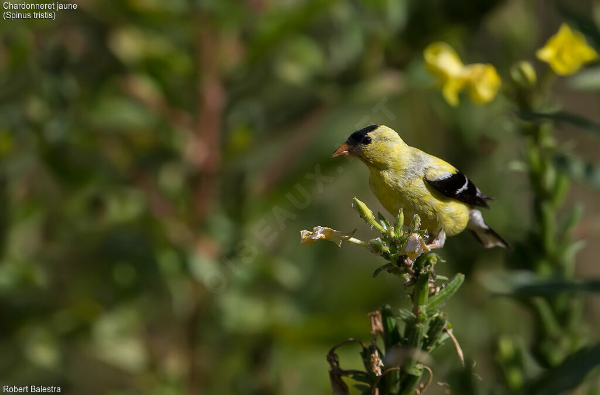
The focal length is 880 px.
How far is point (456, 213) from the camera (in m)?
0.495
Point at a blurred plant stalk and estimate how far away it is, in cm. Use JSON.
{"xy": [545, 244], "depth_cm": 61.0}
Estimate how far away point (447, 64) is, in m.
0.612
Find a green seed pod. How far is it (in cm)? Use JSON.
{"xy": [368, 215], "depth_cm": 43.3}
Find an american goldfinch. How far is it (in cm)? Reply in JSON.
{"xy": [420, 186], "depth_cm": 48.7}
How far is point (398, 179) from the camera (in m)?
0.479
